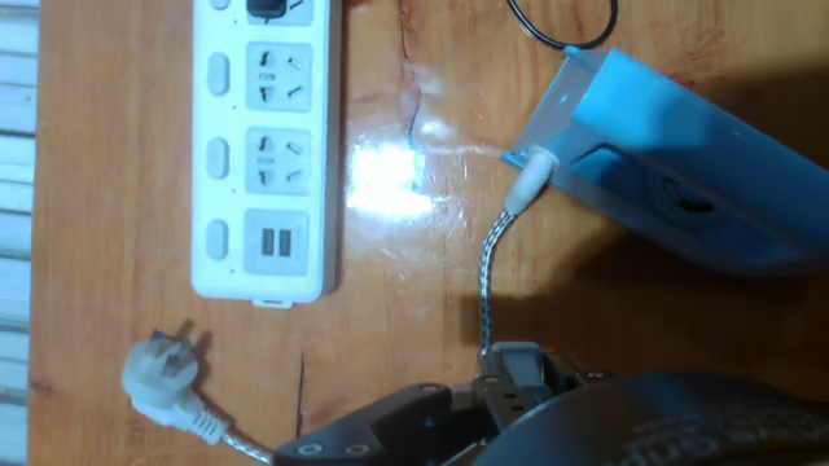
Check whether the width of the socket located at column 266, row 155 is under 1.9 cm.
no
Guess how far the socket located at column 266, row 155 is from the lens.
about 29.8 cm
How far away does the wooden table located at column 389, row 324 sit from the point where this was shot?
about 33.4 cm
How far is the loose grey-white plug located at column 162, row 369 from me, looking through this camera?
about 31.7 cm
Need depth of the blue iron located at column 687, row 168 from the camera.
about 22.8 cm
